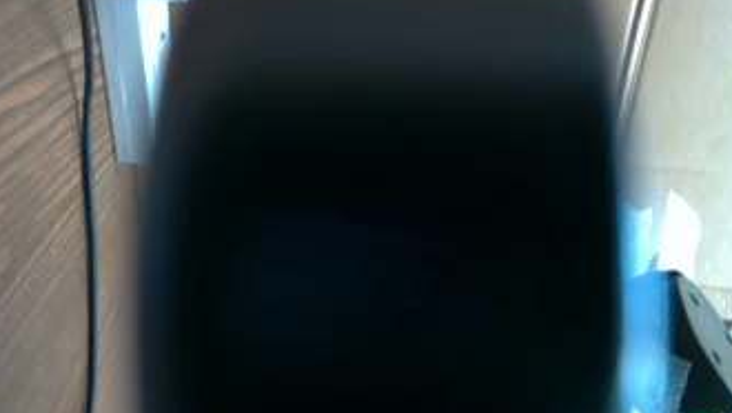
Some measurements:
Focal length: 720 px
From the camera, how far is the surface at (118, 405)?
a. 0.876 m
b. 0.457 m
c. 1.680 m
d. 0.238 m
b. 0.457 m
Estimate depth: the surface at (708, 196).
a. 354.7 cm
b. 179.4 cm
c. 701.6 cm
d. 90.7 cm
d. 90.7 cm
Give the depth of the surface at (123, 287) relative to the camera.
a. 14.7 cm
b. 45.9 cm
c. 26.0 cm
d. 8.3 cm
b. 45.9 cm
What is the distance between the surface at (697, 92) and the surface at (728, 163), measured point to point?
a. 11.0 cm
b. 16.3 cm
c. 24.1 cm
a. 11.0 cm
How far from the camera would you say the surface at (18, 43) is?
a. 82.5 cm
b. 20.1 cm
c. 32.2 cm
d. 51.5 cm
c. 32.2 cm
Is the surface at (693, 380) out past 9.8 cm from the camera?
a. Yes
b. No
a. Yes
